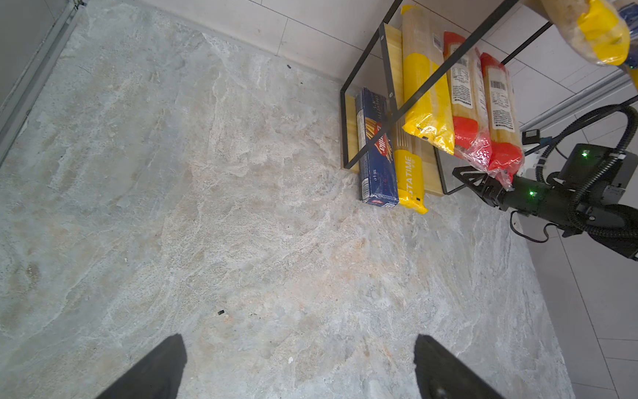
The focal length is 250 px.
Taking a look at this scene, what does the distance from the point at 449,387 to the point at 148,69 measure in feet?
1.840

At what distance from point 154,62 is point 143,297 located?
15.13 inches

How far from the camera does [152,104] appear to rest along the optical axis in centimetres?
40.4

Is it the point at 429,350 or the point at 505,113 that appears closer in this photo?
the point at 429,350

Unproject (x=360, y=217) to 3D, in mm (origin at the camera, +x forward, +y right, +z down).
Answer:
(522, 83, 36)

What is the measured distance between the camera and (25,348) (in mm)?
249

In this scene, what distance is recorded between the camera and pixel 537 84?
0.730 meters

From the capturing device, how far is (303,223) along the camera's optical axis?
456 mm

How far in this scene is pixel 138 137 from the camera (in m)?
0.376

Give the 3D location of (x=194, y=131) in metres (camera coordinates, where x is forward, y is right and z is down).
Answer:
(0.421, -0.221, -0.111)

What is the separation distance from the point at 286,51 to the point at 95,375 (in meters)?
0.654

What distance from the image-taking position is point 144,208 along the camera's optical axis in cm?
34.6

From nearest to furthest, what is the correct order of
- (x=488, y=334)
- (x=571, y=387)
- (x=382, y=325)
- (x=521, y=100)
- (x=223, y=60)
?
(x=382, y=325), (x=223, y=60), (x=488, y=334), (x=571, y=387), (x=521, y=100)

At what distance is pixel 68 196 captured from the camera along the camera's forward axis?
0.311 meters

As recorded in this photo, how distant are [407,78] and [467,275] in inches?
17.56

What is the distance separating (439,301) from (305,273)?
31.0cm

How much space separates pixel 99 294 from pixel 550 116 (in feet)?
3.797

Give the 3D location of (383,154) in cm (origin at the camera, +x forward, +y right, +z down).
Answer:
(56.5, 14.2, -9.4)

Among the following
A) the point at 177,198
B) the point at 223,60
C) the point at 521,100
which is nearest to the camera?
the point at 177,198

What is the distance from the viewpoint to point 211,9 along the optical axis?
51.1 cm

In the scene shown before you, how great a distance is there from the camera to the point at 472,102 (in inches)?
17.52

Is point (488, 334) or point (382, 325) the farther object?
point (488, 334)

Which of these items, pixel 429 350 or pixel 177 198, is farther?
pixel 177 198
